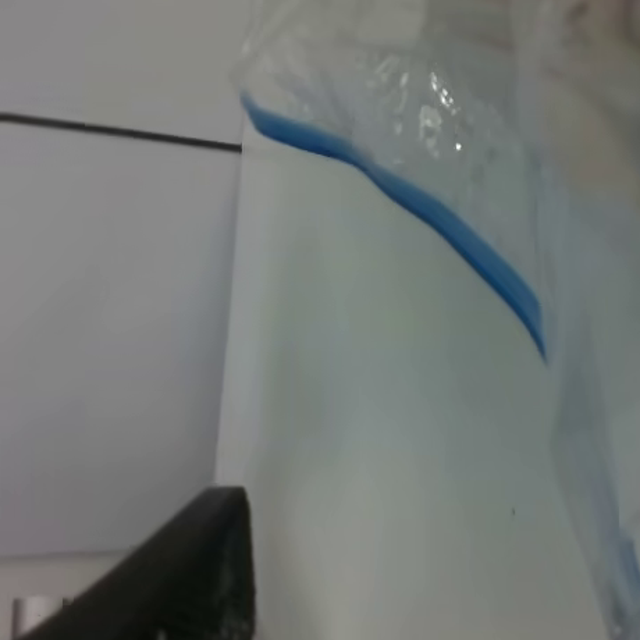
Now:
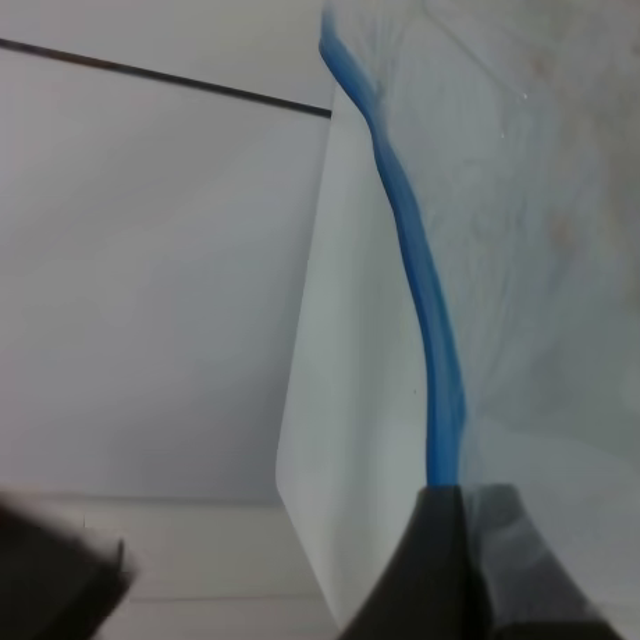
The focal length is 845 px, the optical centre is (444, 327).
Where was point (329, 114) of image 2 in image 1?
[238, 149]
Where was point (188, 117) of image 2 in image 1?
[89, 163]
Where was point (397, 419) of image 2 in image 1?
[321, 449]
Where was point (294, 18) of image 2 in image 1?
[190, 57]
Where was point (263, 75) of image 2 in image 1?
[164, 115]
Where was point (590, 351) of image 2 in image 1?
[493, 364]
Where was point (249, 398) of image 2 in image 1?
[178, 442]
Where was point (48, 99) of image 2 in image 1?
out of view
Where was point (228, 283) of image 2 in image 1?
[146, 327]
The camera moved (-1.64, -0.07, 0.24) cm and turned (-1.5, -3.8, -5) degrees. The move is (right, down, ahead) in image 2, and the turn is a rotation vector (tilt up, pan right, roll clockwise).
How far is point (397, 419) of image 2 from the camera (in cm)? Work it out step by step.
Same point in image 1: (321, 449)
Lens distortion: small
Corrected for the turn = (321, 449) rotated by (1.5, 3.8, 5) degrees = (369, 417)
Disparity in x = 369 − 397 = -28 px
Pixels from centre = 369 − 444 = -75 px
Depth = (focal length × move right − pixels from centre × move ahead) / disparity = (845 × (-1.64) − (-75) × 0.24) / (-28) = (-1385.8 − (-18)) / (-28) = -1367.8 / (-28) = 48.9 cm
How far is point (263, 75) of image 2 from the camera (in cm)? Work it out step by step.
Same point in image 1: (164, 115)
Lens distortion: small
Corrected for the turn = (164, 115) rotated by (1.5, 3.8, 5) degrees = (243, 75)
Disparity in x = 243 − 263 = -20 px
Pixels from centre = 243 − 444 = -201 px
Depth = (focal length × move right − pixels from centre × move ahead) / disparity = (845 × (-1.64) − (-201) × 0.24) / (-20) = (-1385.8 − (-48.24)) / (-20) = -1337.56 / (-20) = 66.9 cm
